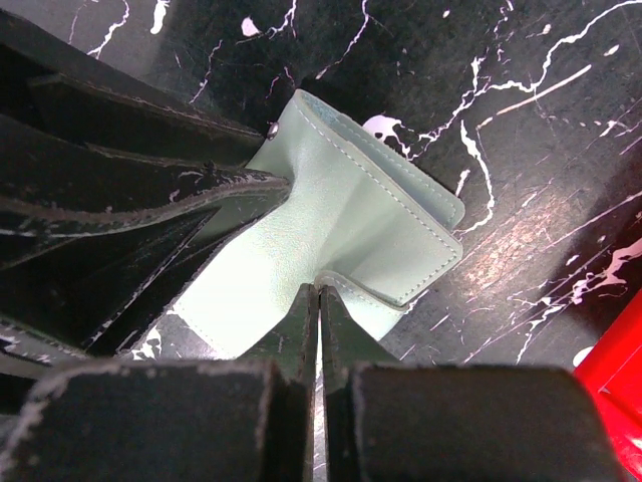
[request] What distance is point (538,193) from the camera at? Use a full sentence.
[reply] From the viewpoint of this photo, point (538,193) is 13.8 cm away.
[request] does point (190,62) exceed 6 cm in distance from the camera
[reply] Yes
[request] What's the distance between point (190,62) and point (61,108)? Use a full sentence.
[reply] In the real scene, point (190,62) and point (61,108) are separated by 6.8 cm, point to point.
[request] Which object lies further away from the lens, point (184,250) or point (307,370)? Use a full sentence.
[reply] Out of point (184,250) and point (307,370), the one further from the camera is point (184,250).
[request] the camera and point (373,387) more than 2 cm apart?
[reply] Yes
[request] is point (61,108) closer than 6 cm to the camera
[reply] No
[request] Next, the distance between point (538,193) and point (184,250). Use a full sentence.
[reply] The actual distance between point (538,193) and point (184,250) is close to 12.1 cm.
